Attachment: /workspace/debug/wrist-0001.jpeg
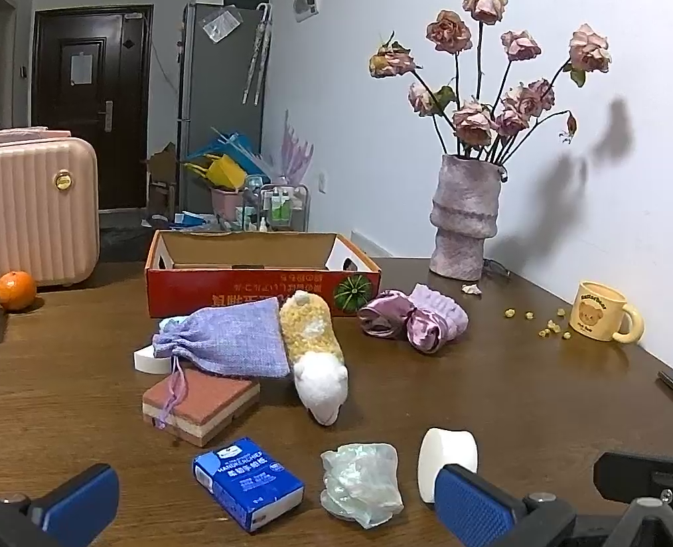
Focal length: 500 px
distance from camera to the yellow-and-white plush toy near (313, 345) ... 0.49 m
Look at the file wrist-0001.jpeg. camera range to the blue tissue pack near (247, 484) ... 0.33 m
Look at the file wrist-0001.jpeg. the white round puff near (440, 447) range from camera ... 0.36 m
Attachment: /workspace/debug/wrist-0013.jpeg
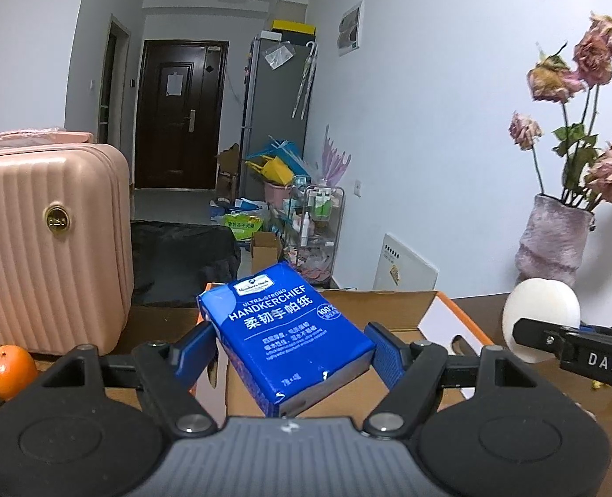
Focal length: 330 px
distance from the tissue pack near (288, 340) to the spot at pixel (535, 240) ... 0.55 m
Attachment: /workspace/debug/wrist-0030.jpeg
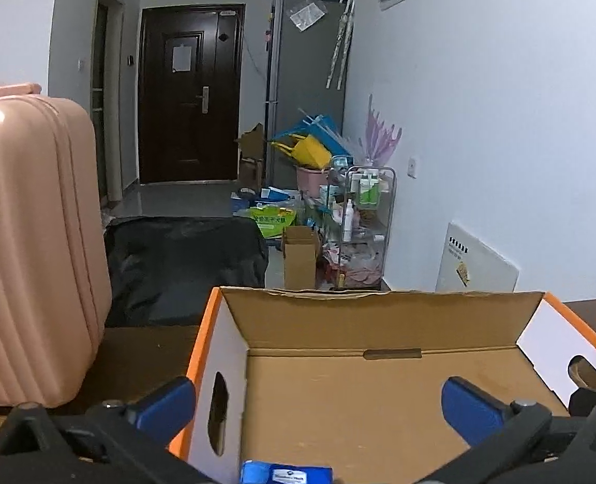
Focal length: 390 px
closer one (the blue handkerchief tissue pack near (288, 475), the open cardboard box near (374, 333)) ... the blue handkerchief tissue pack
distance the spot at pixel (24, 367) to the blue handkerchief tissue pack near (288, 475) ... 0.20 m
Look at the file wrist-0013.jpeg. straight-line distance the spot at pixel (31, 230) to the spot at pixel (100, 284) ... 0.09 m
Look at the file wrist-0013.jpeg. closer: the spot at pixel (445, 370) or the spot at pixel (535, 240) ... the spot at pixel (445, 370)
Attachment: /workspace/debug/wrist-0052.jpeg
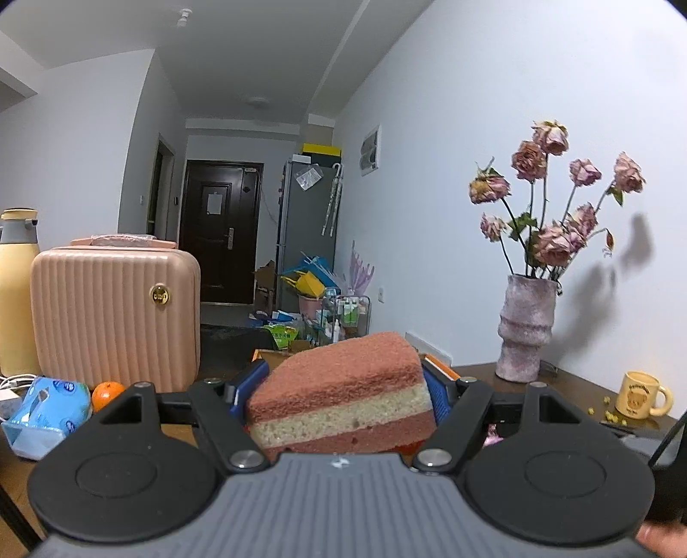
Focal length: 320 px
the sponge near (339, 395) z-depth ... 0.11 m
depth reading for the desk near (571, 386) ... 0.59 m
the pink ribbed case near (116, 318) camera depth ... 0.39 m
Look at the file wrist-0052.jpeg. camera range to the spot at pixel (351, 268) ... 2.66 m
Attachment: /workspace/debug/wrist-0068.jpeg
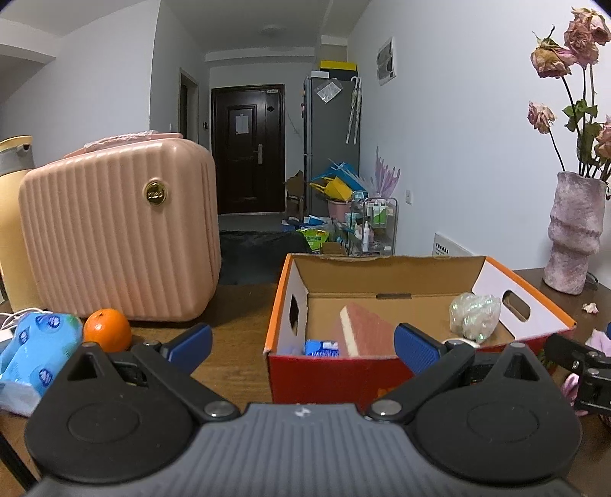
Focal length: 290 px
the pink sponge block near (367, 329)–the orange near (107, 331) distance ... 0.28 m
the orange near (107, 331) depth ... 0.26 m
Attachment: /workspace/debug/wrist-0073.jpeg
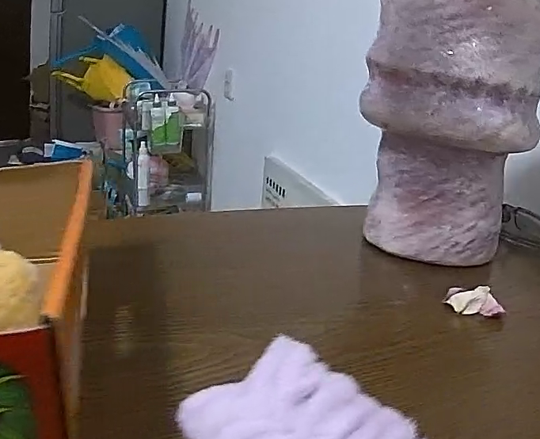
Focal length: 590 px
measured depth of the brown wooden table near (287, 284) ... 0.38 m
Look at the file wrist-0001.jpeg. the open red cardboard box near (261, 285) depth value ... 0.67 m
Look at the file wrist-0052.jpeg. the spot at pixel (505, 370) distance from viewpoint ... 0.66 m
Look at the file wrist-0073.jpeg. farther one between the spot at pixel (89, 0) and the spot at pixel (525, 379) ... the spot at pixel (89, 0)
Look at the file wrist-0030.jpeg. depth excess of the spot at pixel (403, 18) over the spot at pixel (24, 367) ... 1.47 m
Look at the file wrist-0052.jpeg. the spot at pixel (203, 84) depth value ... 2.85 m
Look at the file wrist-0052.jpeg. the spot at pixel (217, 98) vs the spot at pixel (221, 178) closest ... the spot at pixel (217, 98)
